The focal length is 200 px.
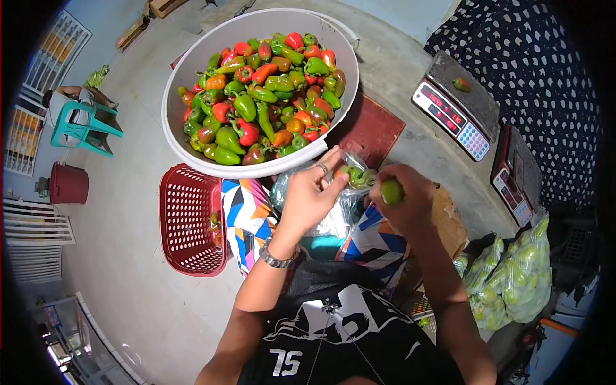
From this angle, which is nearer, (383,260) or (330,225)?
(383,260)

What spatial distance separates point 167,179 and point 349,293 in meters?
0.76

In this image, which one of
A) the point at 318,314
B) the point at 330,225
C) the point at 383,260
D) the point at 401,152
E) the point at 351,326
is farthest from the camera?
the point at 401,152

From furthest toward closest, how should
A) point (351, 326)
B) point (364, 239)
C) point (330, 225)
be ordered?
1. point (330, 225)
2. point (364, 239)
3. point (351, 326)

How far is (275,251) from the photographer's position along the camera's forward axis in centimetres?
31.5

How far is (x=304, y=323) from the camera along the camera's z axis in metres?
0.31

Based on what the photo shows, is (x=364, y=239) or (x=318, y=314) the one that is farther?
(x=364, y=239)

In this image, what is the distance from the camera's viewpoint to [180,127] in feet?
1.51

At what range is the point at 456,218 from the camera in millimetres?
734

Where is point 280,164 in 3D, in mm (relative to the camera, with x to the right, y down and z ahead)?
(-55, -56, 406)

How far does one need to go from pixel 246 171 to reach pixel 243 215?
0.340ft

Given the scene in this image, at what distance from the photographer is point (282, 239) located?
0.31 metres

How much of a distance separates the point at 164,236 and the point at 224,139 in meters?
0.54

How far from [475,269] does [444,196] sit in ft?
1.25

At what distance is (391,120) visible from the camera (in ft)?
1.90

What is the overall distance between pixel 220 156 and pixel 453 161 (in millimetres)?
728

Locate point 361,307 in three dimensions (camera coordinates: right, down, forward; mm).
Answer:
(90, 191, 278)

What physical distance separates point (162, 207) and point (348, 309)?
74.7 centimetres

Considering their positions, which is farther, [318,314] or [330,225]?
[330,225]

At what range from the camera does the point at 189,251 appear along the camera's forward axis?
75.0 centimetres

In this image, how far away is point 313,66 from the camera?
0.46m

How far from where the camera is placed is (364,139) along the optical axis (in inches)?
22.85

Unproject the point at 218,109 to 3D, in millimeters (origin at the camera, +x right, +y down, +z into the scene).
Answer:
(-209, -193, 407)
